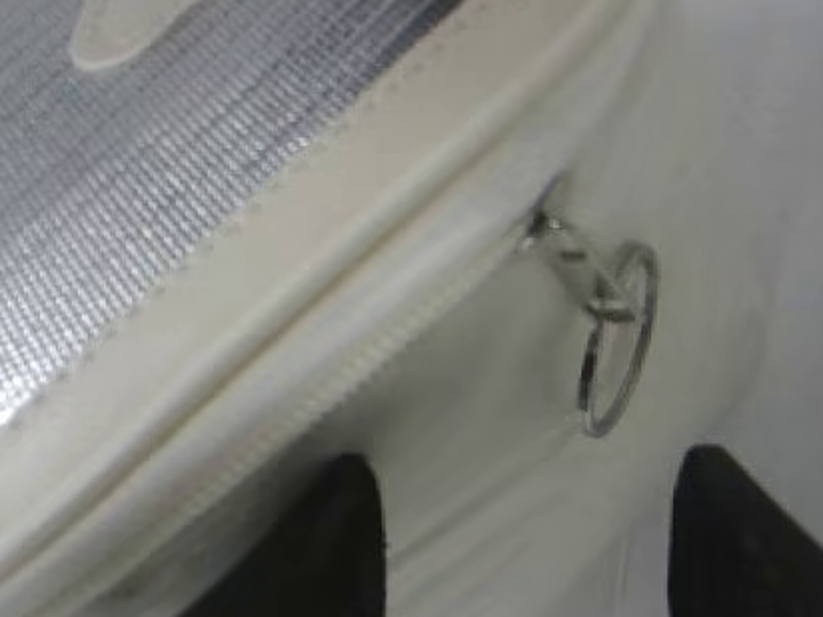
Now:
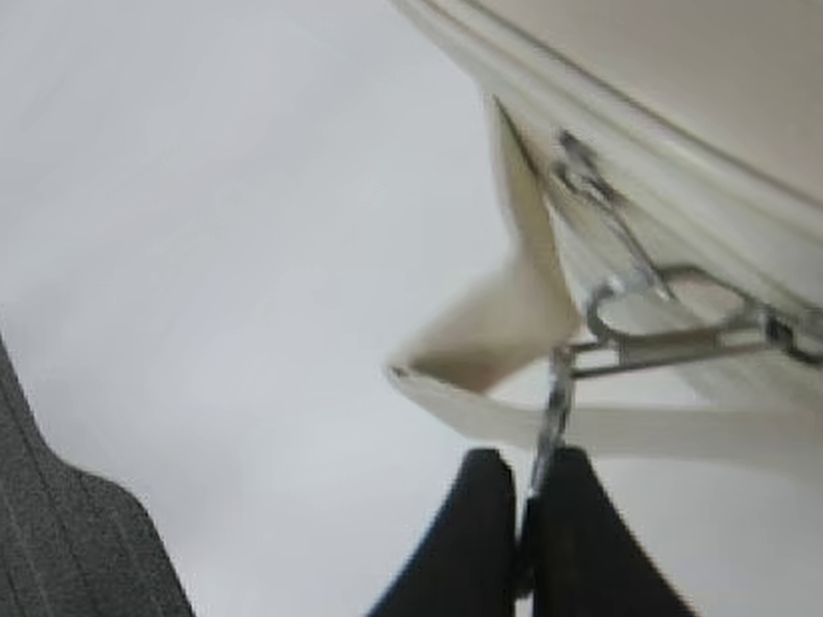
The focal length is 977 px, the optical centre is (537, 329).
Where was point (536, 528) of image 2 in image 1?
on the gripper
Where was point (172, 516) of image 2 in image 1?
out of view
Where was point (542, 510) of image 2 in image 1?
on the gripper
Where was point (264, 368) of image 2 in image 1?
out of view
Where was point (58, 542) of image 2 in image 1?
out of view
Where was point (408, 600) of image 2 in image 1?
on the gripper
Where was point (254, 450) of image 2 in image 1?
out of view
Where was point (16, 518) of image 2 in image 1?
out of view
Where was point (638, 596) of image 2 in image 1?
on the gripper
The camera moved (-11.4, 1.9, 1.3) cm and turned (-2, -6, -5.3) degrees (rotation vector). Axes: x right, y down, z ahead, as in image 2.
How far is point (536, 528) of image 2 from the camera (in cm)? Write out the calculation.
Same point in image 1: it moves with the camera, so can't triangulate
Depth ≈ 10.3 cm
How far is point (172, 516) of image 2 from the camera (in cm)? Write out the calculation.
Same point in image 1: out of view, so can't triangulate
Depth ≈ 28.9 cm
